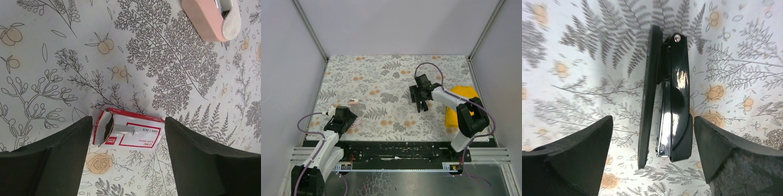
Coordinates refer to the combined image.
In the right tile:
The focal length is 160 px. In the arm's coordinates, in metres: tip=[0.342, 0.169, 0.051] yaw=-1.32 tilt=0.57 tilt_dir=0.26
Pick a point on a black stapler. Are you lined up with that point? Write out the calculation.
Black stapler: at (669, 89)
Spot straight below the gripper: (653, 114)
Gap right in the image: about 0.016 m
Gap up in the image: about 0.024 m
Image right, in the arm's axes = (cos(yaw), sin(yaw)) = (cos(-1.32), sin(-1.32)) = (0.248, -0.969)
Image up, in the arm's axes = (-sin(yaw), cos(yaw)) = (0.969, 0.248)
Move = gap right * image right + gap up * image up = 0.016 * (0.248, -0.969) + 0.024 * (0.969, 0.248) = (0.027, -0.010) m
Goal = tip + move = (0.342, 0.169) + (0.027, -0.010) = (0.369, 0.159) m
Length of the move = sqrt(0.027^2 + (-0.010)^2) = 0.029 m
Lined up (within 0.02 m)? 0.029 >= 0.02, so no
